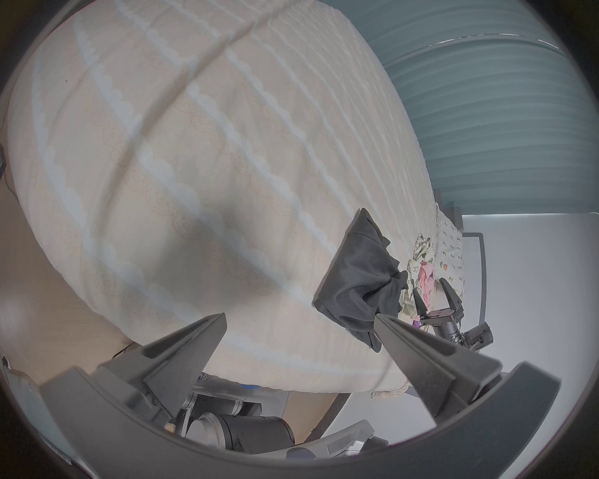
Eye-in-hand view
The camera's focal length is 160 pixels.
I'm wondering how far point (401,328) is from point (247,258). Answer in metres. A rough figure will do. Tell me briefly.
Answer: Roughly 0.13 metres.
Please tell me the depth of point (301,216) as seen from the camera. Answer in metres. A rough figure will do. Tell me briefly.
Answer: Depth: 0.19 metres.
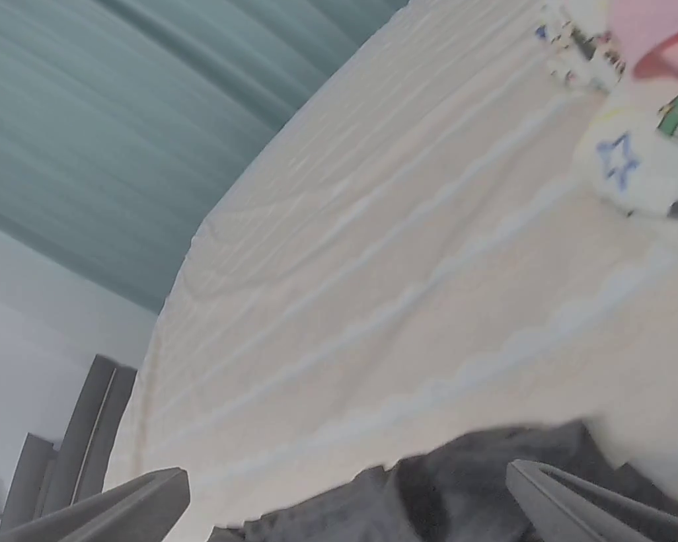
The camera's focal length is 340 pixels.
I'm wondering how far point (443,57) is from point (139,344). Answer in metres. A rough figure will do. Tell me briefly.
Answer: Roughly 2.45 metres.
Please tell me the depth of point (361,394) as seen from the camera. Answer in metres. A rough figure will do. Tell me briefly.
Answer: Depth: 0.22 metres.
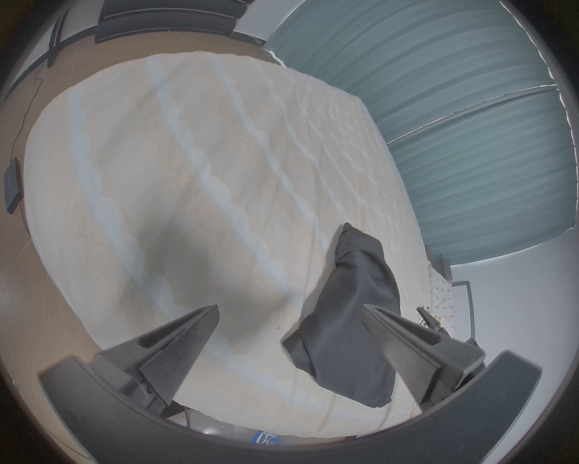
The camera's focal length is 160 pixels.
I'm wondering how far point (348,144) is from point (228,249). Answer in metres. A rough figure will do. Tell me briefly.
Answer: Roughly 0.36 metres.
Please tell me the depth of point (393,117) as seen from the camera. Answer in metres. A rough figure will do. Tell me briefly.
Answer: Depth: 1.02 metres.
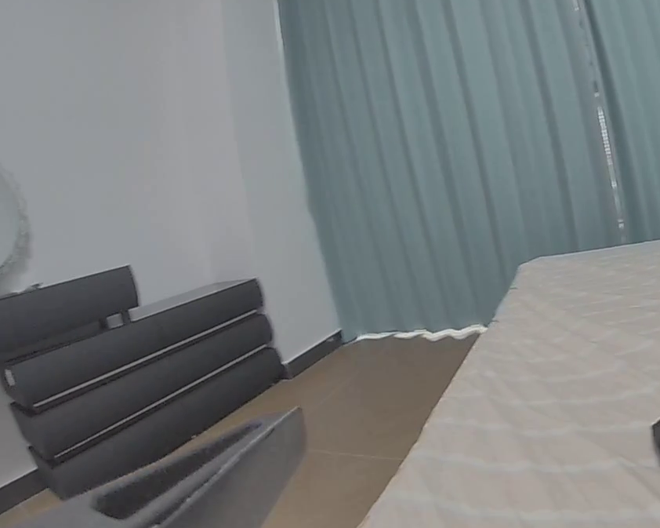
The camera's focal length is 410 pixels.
I'm wondering how far point (455,174) is from point (371,242). Answer in metres. A rough figure will do. Tell me briefly.
Answer: Roughly 0.62 metres.
Please tell me the depth of point (455,174) as seen from the camera. Answer in metres. A rough figure will do. Tell me briefly.
Answer: Depth: 1.94 metres.
